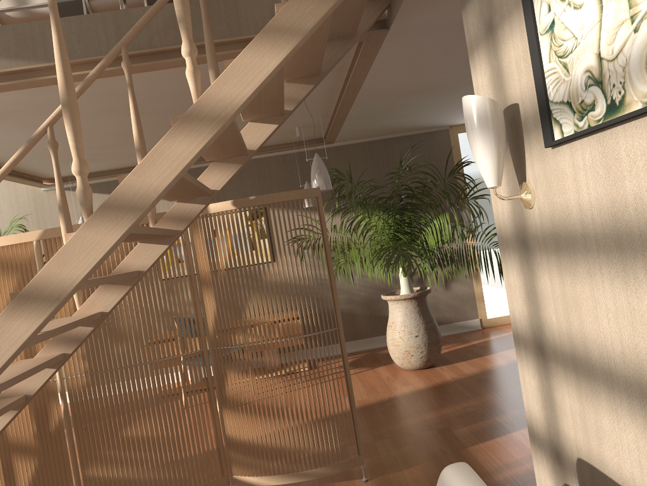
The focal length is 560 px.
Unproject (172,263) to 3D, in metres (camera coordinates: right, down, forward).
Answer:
(-0.82, 0.11, 3.04)

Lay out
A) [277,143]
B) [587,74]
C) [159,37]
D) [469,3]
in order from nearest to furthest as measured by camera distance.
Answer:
[587,74] → [469,3] → [159,37] → [277,143]

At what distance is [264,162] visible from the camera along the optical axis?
6.42 metres

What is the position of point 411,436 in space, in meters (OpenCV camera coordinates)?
(0.57, 1.25, 3.64)

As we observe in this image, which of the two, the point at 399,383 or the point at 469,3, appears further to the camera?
the point at 399,383

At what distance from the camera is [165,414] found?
118 inches

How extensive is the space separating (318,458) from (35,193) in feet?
15.9

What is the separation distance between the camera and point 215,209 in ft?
9.85

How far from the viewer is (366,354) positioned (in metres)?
6.22

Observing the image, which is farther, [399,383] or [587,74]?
[399,383]

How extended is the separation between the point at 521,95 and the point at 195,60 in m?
1.06

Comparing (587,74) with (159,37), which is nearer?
(587,74)

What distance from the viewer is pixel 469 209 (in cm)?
473

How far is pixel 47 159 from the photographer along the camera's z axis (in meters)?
5.15

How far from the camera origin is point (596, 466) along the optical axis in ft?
4.94

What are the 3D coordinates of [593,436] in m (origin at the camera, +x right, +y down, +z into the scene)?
(0.72, 0.52, 1.50)

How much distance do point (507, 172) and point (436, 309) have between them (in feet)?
16.2

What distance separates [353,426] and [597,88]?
2.34m

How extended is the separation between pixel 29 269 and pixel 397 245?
9.88 feet

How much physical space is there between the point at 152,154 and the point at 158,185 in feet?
0.34

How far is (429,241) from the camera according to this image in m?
5.09

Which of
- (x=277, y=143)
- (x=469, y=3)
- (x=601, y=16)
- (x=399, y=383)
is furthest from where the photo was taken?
(x=277, y=143)

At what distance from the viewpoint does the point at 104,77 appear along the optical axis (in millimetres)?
3002
